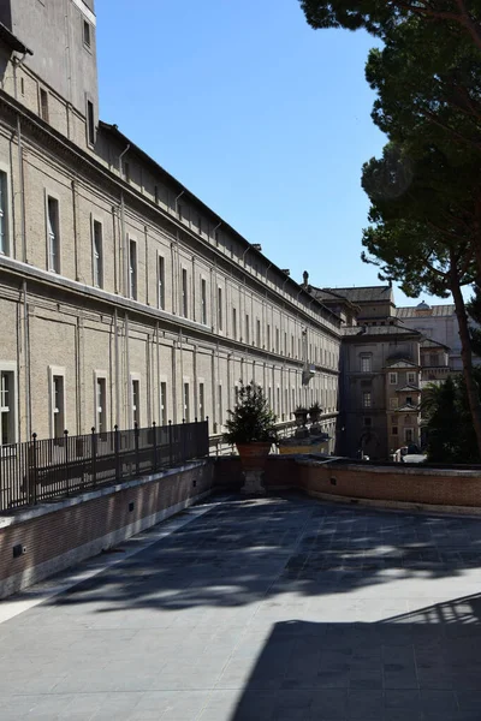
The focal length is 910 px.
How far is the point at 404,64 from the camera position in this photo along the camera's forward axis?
19.3 meters

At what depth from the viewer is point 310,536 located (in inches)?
681

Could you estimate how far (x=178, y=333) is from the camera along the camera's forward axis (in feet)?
100

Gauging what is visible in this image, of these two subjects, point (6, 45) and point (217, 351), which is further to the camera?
point (217, 351)

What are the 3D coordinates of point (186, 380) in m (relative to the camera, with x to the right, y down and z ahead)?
(-1.87, 0.69, 31.72)

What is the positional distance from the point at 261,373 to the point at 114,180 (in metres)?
24.1

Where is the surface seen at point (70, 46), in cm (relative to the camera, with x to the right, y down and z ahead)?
(-404, -746, 2150)

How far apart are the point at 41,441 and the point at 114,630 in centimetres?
434

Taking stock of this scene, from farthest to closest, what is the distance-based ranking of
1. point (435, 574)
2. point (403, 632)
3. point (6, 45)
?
point (6, 45) > point (435, 574) > point (403, 632)

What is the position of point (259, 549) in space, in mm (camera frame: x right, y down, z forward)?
(329, 3339, 15969)

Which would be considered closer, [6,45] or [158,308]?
[6,45]

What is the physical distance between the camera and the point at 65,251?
20.6m

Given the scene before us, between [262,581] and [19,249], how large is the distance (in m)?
8.59

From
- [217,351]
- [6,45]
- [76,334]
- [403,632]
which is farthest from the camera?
[217,351]

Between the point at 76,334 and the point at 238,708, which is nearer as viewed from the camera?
the point at 238,708

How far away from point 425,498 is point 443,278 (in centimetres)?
1478

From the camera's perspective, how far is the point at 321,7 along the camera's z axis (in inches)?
672

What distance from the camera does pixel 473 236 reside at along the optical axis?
2483 cm

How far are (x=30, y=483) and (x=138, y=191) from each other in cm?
1436

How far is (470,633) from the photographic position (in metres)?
9.81

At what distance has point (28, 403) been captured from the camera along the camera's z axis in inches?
717

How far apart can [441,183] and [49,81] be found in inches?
374

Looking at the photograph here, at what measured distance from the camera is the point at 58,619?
11.2 m
